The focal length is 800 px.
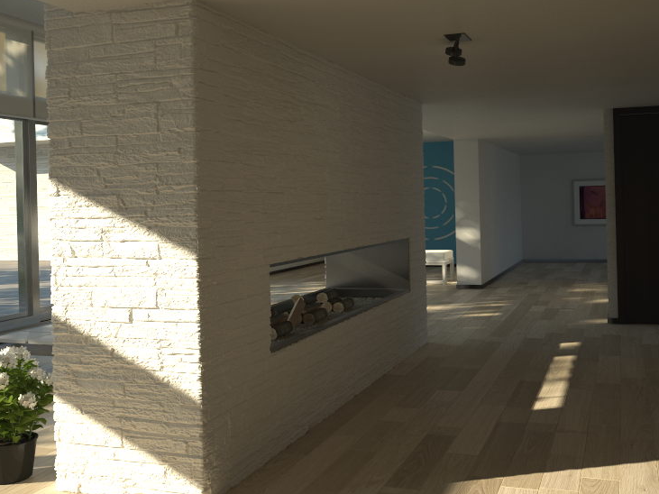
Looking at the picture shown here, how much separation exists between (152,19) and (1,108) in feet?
16.9

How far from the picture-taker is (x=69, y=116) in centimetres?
323

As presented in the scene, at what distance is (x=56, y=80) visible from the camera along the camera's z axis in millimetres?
3243

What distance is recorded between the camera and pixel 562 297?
9.38 metres

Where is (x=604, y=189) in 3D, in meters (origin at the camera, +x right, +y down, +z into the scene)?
(4.85, -1.01, 14.08)

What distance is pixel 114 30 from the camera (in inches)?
123

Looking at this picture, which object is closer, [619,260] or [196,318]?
[196,318]

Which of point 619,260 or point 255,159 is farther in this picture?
point 619,260

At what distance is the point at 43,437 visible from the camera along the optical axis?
412 centimetres

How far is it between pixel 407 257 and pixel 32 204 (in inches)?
161

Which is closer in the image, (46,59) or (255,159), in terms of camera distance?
(255,159)

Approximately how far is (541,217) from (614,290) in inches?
290

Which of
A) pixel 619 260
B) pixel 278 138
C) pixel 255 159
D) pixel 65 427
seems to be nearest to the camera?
pixel 65 427

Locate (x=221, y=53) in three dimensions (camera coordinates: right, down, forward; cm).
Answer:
(-44, -79, 322)

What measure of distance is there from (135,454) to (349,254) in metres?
3.28

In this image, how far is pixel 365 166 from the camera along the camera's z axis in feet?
16.6

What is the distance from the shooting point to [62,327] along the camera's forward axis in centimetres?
329

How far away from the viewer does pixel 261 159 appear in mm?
3590

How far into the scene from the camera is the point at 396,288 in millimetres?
6147

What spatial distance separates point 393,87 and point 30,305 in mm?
4603

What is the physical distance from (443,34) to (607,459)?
2.07 meters

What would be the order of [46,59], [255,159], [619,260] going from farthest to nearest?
1. [46,59]
2. [619,260]
3. [255,159]

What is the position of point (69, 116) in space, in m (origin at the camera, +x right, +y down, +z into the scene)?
(-1.06, -0.53, 3.23)
